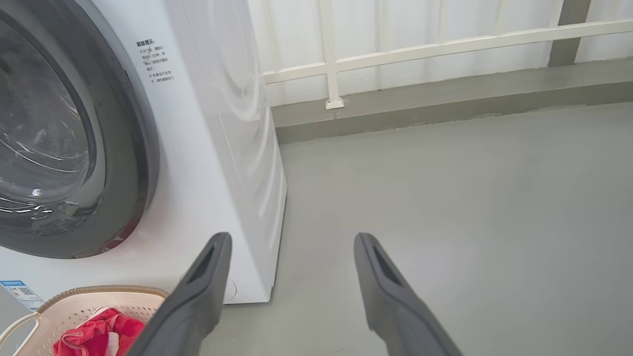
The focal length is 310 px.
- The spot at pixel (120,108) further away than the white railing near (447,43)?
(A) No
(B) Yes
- (A) No
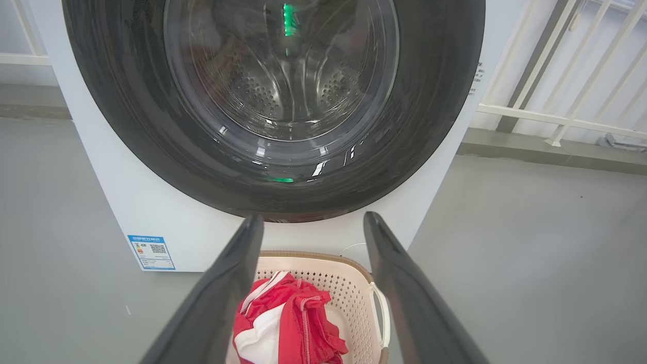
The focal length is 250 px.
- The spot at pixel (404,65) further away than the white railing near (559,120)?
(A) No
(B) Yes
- (A) No
